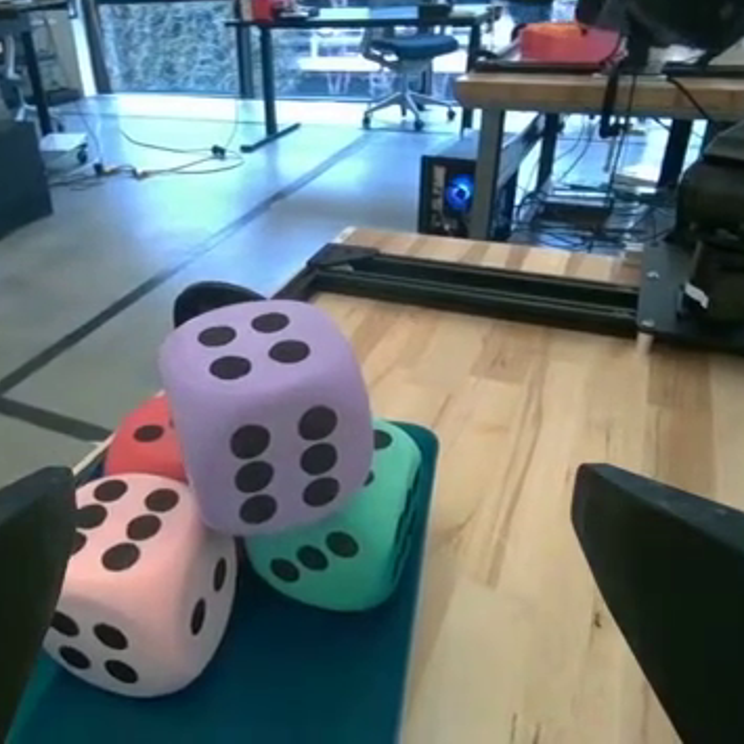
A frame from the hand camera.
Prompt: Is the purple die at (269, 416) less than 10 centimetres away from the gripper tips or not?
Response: No

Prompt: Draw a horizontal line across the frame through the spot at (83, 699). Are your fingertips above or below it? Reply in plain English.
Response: In the frame, the fingertips are above the spot at (83, 699).

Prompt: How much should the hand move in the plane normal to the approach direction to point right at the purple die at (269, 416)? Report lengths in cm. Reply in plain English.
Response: In gripper coordinates, pointing the fingers straight at the purple die at (269, 416) calls for a shift of 1.2 centimetres left and 5.2 centimetres down.

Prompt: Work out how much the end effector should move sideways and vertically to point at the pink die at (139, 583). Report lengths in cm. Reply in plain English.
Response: For a straight-on approach to the pink die at (139, 583), shift the end effector 6.7 centimetres left and 12.7 centimetres down.

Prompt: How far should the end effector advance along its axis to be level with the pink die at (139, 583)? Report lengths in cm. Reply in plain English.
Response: The along-axis distance from the fingertips to the pink die at (139, 583) works out to 14.4 centimetres.

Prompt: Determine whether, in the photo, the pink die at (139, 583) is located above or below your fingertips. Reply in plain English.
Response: The pink die at (139, 583) appears below the fingertips in the photo.

